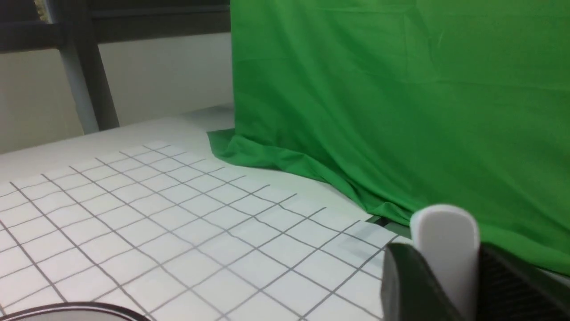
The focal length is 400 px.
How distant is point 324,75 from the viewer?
0.516 meters

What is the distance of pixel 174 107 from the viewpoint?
1747mm

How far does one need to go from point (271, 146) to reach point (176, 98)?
1.275 metres

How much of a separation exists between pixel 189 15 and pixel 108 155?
130.5 cm

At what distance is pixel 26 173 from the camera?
0.592 metres

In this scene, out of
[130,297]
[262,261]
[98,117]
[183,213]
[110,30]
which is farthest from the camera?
[110,30]

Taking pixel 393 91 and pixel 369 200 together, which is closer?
pixel 393 91

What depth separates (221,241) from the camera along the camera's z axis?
0.422 metres

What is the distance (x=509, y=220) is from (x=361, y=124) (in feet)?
0.629

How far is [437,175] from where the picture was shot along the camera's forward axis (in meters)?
0.435

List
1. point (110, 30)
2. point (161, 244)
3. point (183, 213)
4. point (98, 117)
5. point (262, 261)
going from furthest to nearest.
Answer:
point (110, 30) > point (98, 117) > point (183, 213) > point (161, 244) > point (262, 261)

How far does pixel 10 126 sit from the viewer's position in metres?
1.328

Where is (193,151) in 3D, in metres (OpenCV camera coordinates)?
(-0.163, -0.026, 0.661)

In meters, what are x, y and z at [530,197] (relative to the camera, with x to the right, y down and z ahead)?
(0.217, 0.027, 0.372)

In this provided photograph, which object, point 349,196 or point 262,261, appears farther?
point 349,196

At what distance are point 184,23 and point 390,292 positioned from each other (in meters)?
1.853

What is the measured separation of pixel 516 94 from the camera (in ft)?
1.187

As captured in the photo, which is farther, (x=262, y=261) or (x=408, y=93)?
(x=408, y=93)

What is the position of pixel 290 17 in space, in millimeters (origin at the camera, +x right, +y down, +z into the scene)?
(-4, -197, 532)

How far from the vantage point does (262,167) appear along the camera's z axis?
59.6 centimetres

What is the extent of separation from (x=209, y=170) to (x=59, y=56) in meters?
1.157

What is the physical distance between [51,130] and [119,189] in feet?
3.607

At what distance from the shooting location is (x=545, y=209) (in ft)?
1.196
